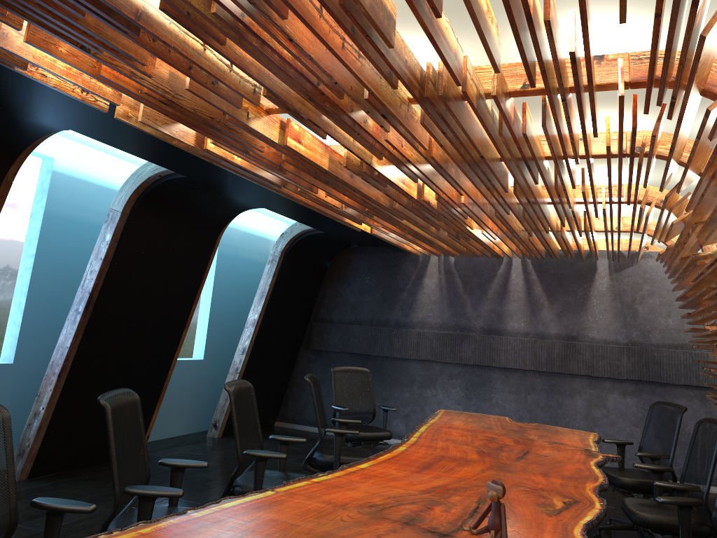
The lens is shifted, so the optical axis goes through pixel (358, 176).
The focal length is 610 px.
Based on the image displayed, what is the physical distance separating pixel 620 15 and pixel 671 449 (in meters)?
4.78

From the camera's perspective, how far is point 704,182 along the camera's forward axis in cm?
394

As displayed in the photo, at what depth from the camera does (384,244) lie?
10118 mm

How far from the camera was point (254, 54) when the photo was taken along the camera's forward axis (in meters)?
2.97

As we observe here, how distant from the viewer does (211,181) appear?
6.34m

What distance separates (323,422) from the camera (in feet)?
18.9

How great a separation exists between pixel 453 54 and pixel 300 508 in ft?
7.55

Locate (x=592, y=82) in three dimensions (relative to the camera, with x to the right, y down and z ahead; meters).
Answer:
(1.13, -0.46, 2.97)

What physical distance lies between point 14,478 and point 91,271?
12.1ft

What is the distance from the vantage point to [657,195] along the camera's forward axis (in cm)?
595

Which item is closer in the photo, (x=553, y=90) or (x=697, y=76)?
(x=697, y=76)

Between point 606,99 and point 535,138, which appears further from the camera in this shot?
point 606,99

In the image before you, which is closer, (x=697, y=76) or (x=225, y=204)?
(x=697, y=76)

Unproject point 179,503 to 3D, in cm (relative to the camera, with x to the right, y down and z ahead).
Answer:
(-164, 299, 563)

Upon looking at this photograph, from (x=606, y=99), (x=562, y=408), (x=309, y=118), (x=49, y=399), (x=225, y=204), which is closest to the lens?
(x=309, y=118)

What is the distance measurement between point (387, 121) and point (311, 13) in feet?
4.06

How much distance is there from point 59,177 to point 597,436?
6.42 meters

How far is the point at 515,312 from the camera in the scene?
933 cm

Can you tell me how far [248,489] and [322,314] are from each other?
6329 mm

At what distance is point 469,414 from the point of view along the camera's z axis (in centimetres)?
716

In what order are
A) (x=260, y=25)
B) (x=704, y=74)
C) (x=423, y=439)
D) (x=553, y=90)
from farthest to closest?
(x=423, y=439) → (x=553, y=90) → (x=704, y=74) → (x=260, y=25)

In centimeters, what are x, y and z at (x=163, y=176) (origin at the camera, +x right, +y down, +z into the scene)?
(-201, 0, 633)

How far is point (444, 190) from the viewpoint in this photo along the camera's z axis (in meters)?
5.47
